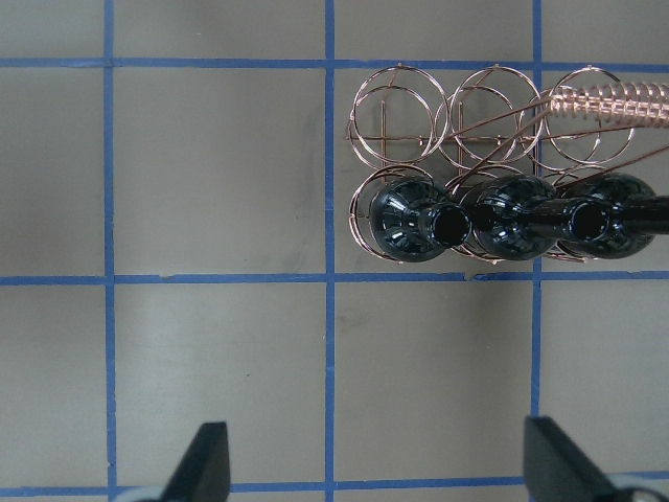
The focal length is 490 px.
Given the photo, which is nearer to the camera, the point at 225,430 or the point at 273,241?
the point at 225,430

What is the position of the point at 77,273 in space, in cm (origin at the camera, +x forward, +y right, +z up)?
(53.8, -28.7, -2.5)

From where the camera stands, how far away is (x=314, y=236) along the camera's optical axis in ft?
1.798

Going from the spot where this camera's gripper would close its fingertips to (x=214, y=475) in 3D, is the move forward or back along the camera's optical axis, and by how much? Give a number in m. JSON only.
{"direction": "back", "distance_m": 0.031}

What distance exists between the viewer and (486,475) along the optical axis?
0.565 metres

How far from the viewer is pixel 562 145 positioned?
560 millimetres

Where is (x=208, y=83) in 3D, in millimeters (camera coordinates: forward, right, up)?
(537, -142, 186)

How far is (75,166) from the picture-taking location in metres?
0.534

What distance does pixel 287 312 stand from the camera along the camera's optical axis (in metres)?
0.549

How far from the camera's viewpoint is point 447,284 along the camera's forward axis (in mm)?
556

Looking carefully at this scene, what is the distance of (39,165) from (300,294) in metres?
0.320

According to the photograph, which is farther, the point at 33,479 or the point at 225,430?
the point at 33,479

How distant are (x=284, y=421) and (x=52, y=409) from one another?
259mm

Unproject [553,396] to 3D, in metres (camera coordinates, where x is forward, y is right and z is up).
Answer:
(0.566, 0.252, -0.170)

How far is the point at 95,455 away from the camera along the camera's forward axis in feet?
1.788

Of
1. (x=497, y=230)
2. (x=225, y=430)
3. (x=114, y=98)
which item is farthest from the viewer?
(x=114, y=98)

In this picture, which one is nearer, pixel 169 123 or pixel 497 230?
pixel 497 230

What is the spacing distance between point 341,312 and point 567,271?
26.5 centimetres

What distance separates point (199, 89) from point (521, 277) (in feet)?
1.380

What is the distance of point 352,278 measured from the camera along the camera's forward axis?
0.551 metres

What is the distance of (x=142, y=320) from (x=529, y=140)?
1.576 ft

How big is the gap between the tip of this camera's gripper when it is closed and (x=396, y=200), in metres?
0.244

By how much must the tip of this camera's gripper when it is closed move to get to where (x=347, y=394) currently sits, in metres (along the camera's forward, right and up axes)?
(0.395, 0.001, -0.106)

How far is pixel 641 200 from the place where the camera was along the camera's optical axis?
0.361 m

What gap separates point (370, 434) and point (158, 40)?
501 mm

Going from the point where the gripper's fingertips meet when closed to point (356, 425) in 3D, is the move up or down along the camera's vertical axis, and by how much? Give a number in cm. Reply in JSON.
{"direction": "down", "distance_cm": 14.2}

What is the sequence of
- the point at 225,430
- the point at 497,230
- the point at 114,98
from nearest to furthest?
1. the point at 225,430
2. the point at 497,230
3. the point at 114,98
